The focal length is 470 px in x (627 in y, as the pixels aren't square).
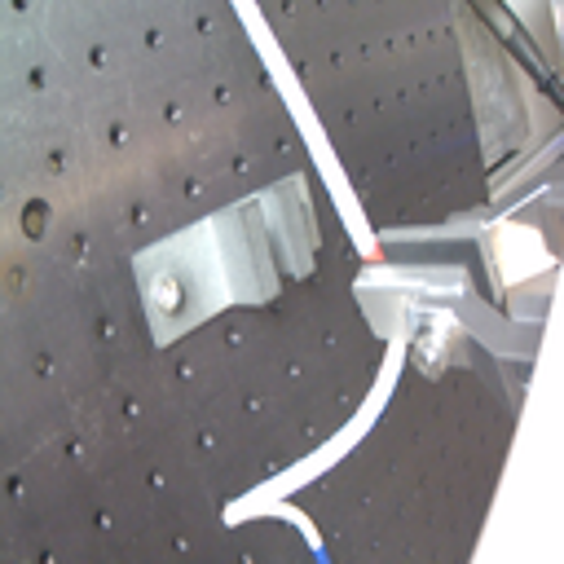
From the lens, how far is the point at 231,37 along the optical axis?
0.198 meters

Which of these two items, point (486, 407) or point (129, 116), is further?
point (486, 407)

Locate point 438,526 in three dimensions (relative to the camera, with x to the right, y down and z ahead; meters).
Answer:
(0.108, 0.122, 0.291)

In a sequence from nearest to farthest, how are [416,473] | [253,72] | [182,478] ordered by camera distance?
1. [182,478]
2. [253,72]
3. [416,473]

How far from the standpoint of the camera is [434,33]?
0.291 meters

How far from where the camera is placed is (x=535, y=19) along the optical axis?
2.098 ft

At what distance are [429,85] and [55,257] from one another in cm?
23.8

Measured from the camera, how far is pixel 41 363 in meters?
0.157

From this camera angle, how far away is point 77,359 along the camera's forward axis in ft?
0.524

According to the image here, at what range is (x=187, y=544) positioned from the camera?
0.608ft

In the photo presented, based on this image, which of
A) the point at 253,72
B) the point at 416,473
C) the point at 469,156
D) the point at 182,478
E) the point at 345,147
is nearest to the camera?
the point at 182,478

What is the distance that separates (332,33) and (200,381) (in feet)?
0.493

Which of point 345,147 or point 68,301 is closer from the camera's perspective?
point 68,301

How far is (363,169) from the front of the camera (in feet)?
0.814

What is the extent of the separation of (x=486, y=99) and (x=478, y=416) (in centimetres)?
40.1

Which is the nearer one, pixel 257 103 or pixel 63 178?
pixel 63 178

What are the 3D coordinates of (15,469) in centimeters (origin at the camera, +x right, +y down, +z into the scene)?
(-9.4, 4.9, 14.5)

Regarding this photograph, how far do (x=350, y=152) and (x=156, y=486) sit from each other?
0.156 metres

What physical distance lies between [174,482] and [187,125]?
0.360 ft

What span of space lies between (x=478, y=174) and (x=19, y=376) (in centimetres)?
30.5

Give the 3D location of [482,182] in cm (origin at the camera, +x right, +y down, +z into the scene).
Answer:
(15.0, -5.7, 32.3)

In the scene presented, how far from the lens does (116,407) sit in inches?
6.63

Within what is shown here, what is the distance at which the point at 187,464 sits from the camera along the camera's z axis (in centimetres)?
18.6
